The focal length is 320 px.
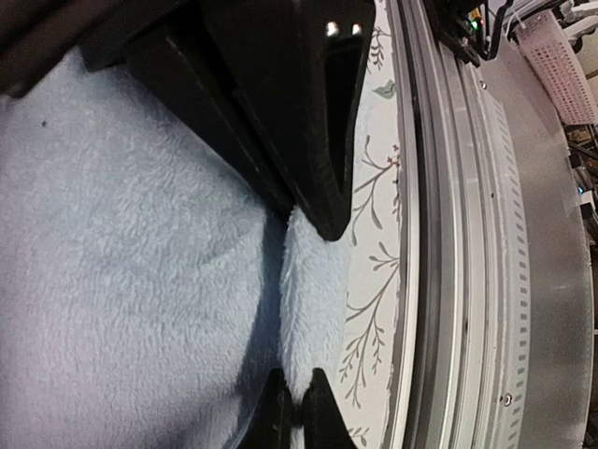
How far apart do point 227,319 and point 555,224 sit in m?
0.405

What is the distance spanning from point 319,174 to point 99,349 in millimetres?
74

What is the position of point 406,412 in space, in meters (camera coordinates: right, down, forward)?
(0.061, 0.106, 0.146)

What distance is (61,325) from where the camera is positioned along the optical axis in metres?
0.064

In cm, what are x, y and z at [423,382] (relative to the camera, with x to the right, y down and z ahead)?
(7.4, 9.4, 15.8)

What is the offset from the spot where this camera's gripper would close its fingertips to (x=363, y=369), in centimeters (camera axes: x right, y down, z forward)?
(2.8, 1.1, 2.8)

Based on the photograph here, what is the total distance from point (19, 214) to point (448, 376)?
7.94 inches

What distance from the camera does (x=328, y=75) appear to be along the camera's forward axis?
0.293ft

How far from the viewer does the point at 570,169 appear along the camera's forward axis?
1.514 ft

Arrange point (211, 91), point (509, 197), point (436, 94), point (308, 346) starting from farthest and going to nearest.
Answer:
point (509, 197) → point (436, 94) → point (308, 346) → point (211, 91)

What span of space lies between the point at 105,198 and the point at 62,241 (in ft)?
0.056

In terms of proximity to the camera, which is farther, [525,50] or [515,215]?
[525,50]

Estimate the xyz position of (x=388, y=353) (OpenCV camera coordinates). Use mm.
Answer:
(41, 60, 130)

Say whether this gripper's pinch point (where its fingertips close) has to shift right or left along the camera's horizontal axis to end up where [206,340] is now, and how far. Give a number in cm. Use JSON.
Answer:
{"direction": "left", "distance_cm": 2.6}

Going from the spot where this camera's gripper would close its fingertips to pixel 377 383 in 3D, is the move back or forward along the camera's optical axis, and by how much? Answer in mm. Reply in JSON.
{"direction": "forward", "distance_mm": 30}

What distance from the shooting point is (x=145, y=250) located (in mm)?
81

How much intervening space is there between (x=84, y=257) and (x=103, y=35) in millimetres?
58

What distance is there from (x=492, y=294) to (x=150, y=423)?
0.687 feet

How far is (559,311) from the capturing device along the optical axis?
26.5 cm

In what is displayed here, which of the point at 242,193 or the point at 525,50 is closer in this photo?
the point at 242,193

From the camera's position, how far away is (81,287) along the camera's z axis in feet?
0.228

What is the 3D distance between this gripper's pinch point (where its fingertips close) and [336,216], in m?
0.054

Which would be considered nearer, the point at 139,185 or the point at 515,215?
the point at 139,185

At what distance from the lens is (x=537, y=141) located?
33.8cm

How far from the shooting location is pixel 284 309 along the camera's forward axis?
90mm

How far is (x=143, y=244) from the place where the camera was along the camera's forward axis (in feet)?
0.265

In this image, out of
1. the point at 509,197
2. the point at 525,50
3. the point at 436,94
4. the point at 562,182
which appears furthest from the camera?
the point at 525,50
